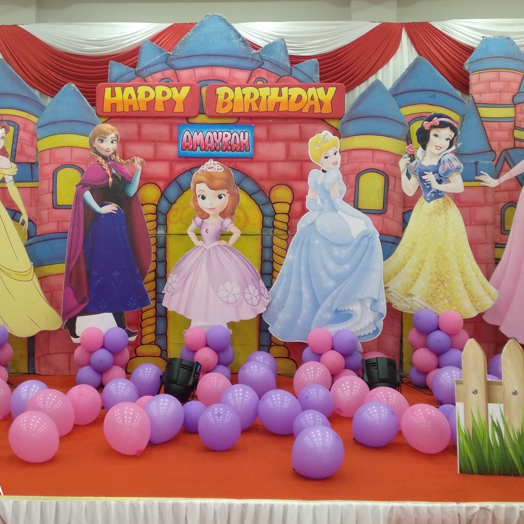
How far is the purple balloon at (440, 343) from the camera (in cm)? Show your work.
Opposite edges: (437, 329), (437, 354)
Physical size ≈ 16.4 cm
Size in the image = 354 - 329 = 25 px
Focal length ≈ 650 px
Distance = focal length * physical size / size in the image = 650 * 16.4 / 25 = 426.4 cm
